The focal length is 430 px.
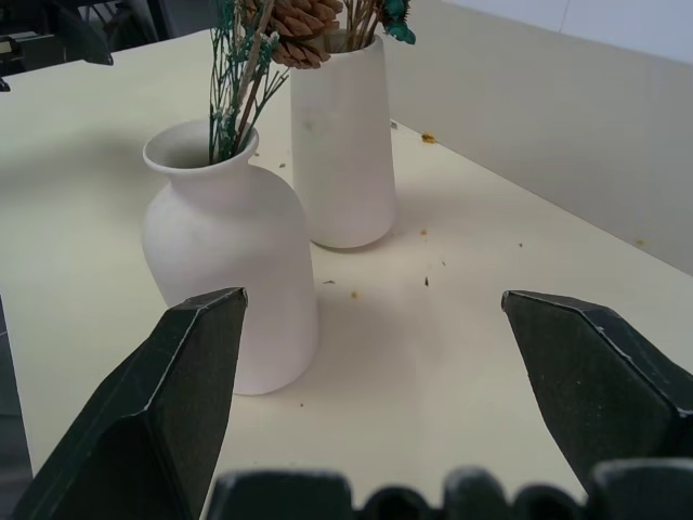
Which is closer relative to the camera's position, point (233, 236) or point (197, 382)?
point (197, 382)

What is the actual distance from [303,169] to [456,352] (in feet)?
0.517

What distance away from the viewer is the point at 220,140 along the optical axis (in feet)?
0.604

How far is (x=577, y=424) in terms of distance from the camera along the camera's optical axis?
0.074 m

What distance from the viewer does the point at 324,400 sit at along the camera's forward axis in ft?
0.782

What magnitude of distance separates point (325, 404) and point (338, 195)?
139 millimetres

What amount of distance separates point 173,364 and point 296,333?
0.164 meters

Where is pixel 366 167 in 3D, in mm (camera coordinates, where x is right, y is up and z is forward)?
(16, 62, 289)

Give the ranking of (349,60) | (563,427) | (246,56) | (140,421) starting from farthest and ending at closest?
(349,60) > (246,56) > (563,427) > (140,421)

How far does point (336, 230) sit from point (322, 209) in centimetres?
1.9

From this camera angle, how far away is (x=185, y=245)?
0.183 m

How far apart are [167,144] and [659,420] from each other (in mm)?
190

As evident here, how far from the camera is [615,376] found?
0.066 metres

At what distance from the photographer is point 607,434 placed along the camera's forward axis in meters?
0.067

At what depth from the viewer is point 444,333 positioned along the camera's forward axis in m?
0.272

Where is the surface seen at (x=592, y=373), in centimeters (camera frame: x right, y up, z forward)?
(4.2, -1.9, 7.1)

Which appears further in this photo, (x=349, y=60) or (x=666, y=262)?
(x=666, y=262)

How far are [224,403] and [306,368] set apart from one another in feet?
0.568

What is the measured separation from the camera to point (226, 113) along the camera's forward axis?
0.586 ft

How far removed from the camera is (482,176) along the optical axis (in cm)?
40.7

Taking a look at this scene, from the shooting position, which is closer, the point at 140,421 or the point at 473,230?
the point at 140,421

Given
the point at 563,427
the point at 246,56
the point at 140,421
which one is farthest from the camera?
the point at 246,56

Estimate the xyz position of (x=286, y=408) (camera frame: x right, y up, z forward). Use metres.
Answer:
(-0.031, -0.083, 0.235)
